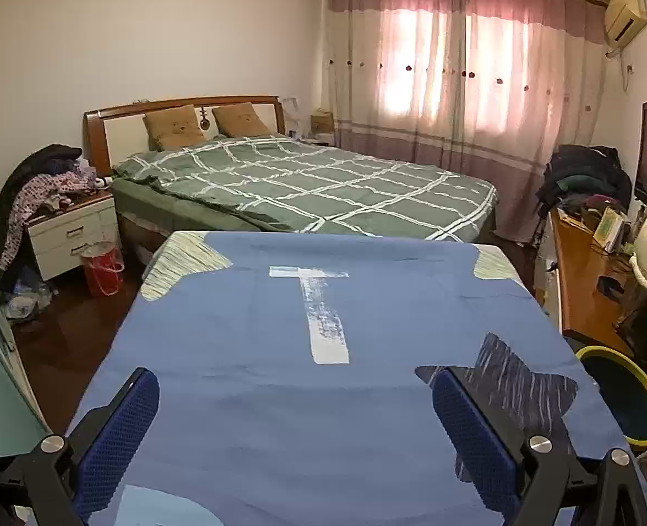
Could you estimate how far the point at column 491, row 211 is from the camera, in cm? 184.2 centimeters
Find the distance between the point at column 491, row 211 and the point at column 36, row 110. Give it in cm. 293.3 centimeters
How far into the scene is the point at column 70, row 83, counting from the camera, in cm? 155.1 centimeters
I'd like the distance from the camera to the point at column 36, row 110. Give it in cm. 141.7 centimeters
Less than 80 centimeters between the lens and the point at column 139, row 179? No
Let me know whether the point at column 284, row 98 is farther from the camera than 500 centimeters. No
